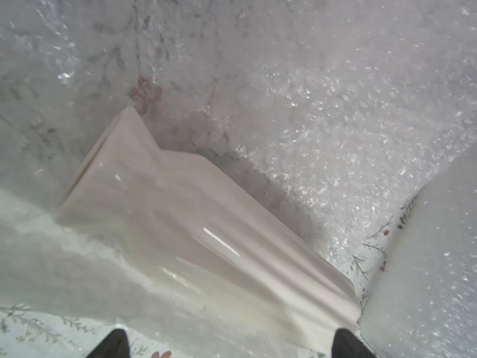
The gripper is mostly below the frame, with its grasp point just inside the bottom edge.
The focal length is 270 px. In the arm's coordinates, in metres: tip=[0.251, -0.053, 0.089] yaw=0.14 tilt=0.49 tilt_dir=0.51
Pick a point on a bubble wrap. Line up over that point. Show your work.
Bubble wrap: pixel (346, 117)
Where the gripper would land: (174, 242)
Offset right in the picture ≈ 0.130 m
Offset up in the picture ≈ 0.065 m
Picture right, in the arm's axes = (cos(yaw), sin(yaw)) = (cos(0.14), sin(0.14)) = (0.990, 0.140)
Picture up, in the arm's axes = (-sin(yaw), cos(yaw)) = (-0.140, 0.990)
Move = offset right · picture right + offset up · picture up = 0.130 · (0.990, 0.140) + 0.065 · (-0.140, 0.990) = (0.120, 0.083) m
Target = tip + move = (0.251, -0.053) + (0.120, 0.083) = (0.371, 0.030) m
Distance to move = √(0.120² + 0.083²) = 0.146 m
Lined up already (within 0.02 m)? 0.146 ≥ 0.02, so no
